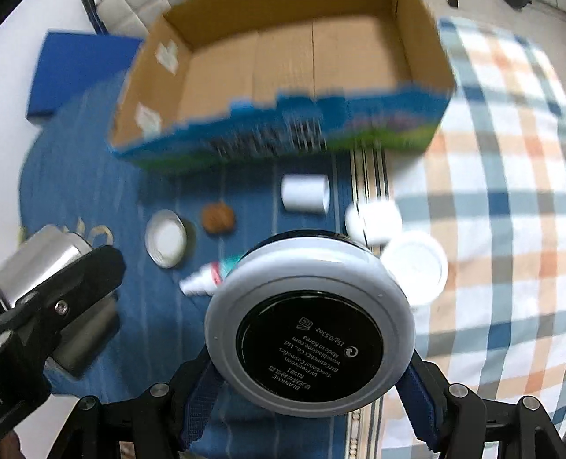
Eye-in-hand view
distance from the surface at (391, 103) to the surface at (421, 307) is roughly 20 cm
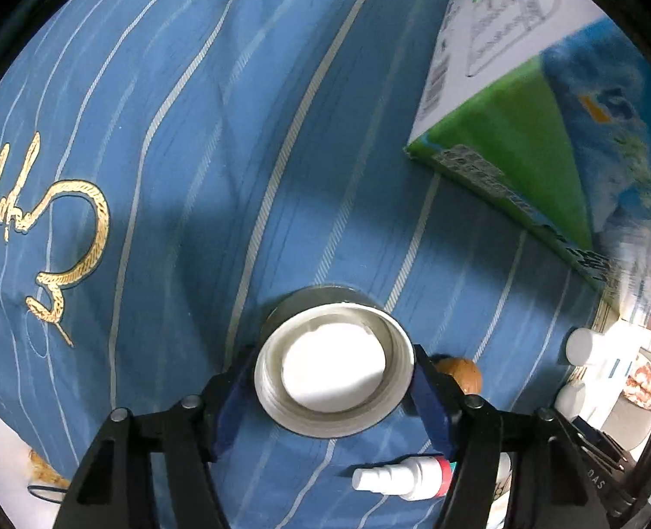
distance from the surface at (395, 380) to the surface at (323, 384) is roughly 3 cm
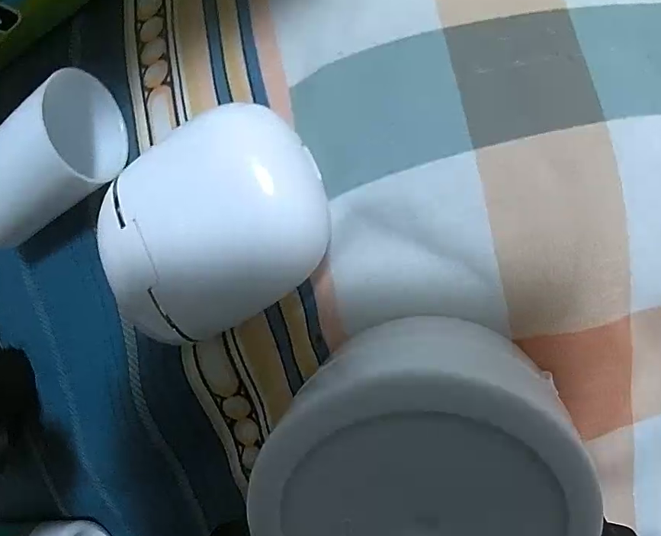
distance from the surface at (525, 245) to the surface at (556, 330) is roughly 2 cm
